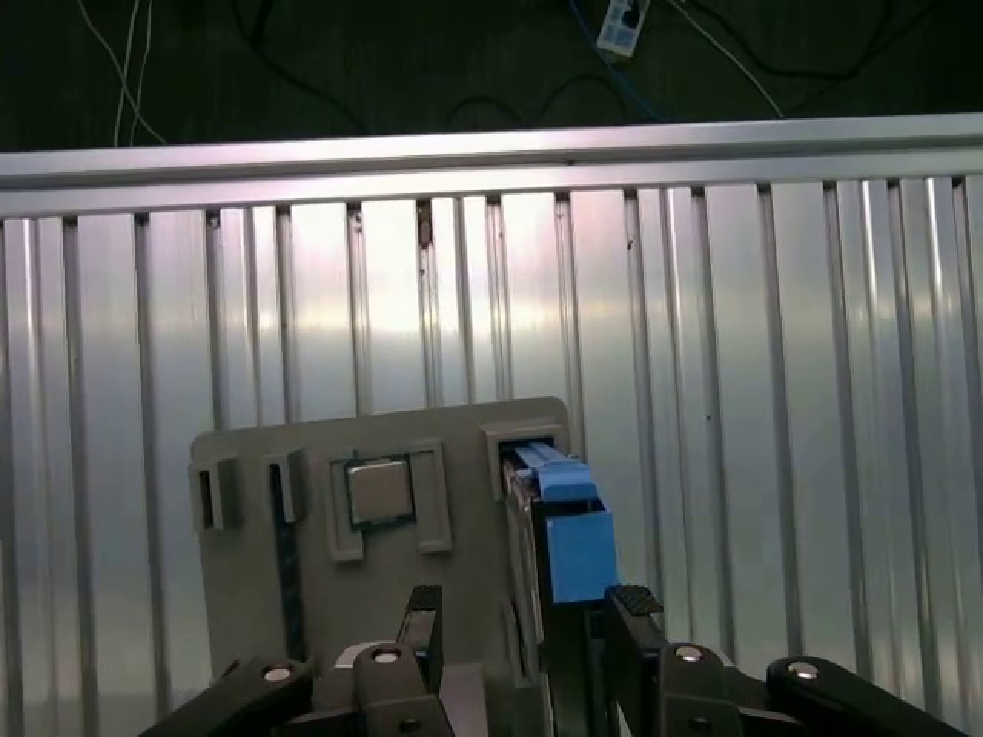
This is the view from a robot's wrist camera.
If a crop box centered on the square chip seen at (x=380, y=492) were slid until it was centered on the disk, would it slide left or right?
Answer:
right
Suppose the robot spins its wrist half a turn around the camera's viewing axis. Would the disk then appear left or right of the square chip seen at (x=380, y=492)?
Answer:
left
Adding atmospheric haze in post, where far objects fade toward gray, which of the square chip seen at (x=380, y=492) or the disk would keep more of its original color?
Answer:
the disk
